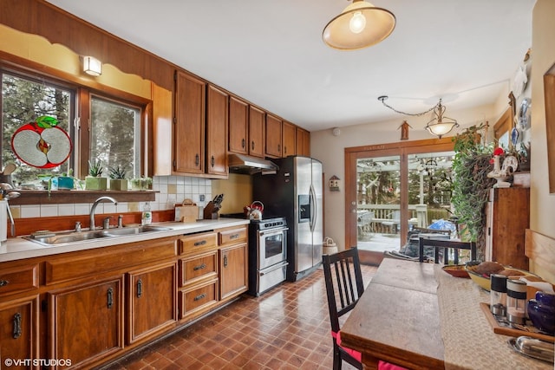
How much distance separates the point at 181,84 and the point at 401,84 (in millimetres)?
2405

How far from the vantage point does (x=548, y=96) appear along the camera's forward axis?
1.45 meters

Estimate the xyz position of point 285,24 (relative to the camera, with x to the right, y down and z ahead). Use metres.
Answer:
(0.06, -1.20, 1.92)

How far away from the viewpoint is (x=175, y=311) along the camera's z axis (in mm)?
2193

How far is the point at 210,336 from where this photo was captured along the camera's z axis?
2.21 metres

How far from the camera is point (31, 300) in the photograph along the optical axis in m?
1.44

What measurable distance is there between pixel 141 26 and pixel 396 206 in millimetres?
4135

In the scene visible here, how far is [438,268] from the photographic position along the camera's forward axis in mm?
1707

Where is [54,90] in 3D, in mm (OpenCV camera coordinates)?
(-1762, -746, 2025)

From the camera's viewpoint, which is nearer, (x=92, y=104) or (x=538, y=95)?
(x=538, y=95)

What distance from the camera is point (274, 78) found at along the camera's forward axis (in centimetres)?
280

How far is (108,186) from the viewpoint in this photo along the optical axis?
2.21 metres

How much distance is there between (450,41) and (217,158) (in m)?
2.44

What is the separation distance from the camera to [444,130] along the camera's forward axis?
309 cm

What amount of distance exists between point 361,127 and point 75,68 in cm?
400

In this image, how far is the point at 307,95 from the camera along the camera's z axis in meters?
3.27

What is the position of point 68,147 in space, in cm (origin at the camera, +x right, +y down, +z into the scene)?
(-165, -29, 203)

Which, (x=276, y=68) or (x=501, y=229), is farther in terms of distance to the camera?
(x=276, y=68)

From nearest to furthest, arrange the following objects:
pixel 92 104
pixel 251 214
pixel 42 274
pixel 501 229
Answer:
pixel 42 274 → pixel 501 229 → pixel 92 104 → pixel 251 214

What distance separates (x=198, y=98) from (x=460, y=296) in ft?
8.96

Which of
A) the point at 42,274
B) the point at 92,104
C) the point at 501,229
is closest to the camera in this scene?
the point at 42,274

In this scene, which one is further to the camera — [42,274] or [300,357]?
[300,357]

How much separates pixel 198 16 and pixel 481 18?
2025 mm
